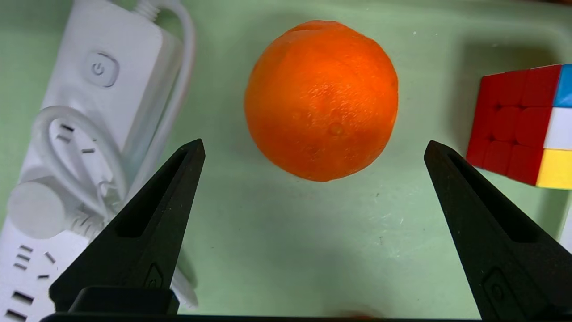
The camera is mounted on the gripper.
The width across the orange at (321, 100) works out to 71 mm.
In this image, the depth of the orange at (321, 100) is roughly 122 mm.
